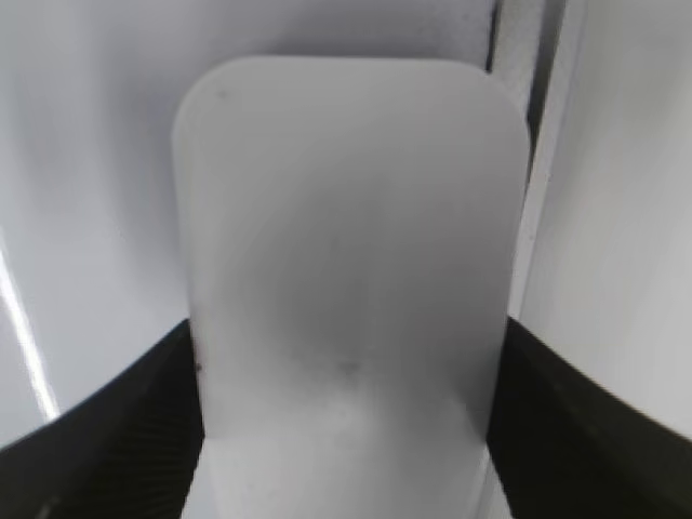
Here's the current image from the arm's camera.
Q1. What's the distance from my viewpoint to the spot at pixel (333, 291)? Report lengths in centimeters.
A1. 9.0cm

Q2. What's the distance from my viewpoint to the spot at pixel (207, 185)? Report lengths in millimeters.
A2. 85mm

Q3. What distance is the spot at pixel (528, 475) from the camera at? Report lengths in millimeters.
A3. 95mm

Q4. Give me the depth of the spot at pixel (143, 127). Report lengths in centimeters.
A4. 10.5cm

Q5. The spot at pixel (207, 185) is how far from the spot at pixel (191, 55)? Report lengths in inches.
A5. 1.2in

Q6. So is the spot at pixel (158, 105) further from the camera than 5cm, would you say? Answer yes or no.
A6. Yes

